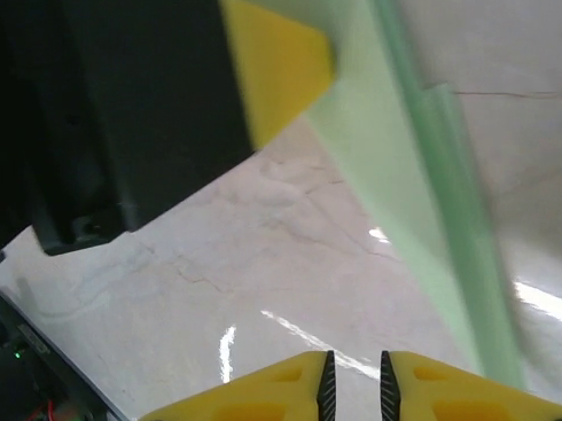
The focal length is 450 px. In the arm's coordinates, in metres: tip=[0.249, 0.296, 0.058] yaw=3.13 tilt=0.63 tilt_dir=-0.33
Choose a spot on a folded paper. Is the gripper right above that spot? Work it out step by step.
Folded paper: pixel (430, 190)
Spot straight below the gripper: (452, 285)
Gap right in the image ≈ -0.007 m
Gap up in the image ≈ 0.028 m
Image right, in the arm's axes = (cos(yaw), sin(yaw)) = (cos(3.13), sin(3.13)) = (-1.000, 0.012)
Image up, in the arm's axes = (-sin(yaw), cos(yaw)) = (-0.012, -1.000)
Move = gap right × image right + gap up × image up = -0.007 × (-1.000, 0.012) + 0.028 × (-0.012, -1.000) = (0.007, -0.028) m
Goal = tip + move = (0.249, 0.296) + (0.007, -0.028) = (0.256, 0.268) m
Length of the move = √(0.007² + (-0.028)²) = 0.029 m
Lined up (within 0.02 m)? 0.029 ≥ 0.02, so no
